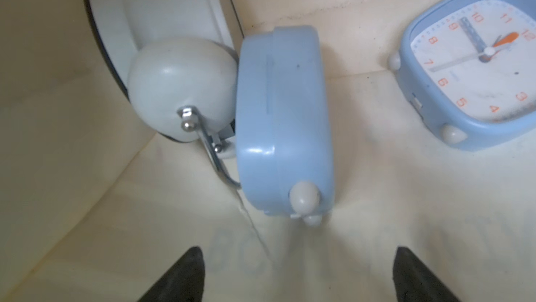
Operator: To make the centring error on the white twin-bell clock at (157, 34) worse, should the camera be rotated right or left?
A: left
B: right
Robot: B
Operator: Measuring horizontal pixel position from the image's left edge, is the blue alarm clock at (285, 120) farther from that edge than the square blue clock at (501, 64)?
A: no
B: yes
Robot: A
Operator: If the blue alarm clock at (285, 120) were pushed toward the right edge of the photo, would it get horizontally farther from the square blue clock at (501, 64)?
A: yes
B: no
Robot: B
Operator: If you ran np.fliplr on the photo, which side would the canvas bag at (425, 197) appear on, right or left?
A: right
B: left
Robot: B
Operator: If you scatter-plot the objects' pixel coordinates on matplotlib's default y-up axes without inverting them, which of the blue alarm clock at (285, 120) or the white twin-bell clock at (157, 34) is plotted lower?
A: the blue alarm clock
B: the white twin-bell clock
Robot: B
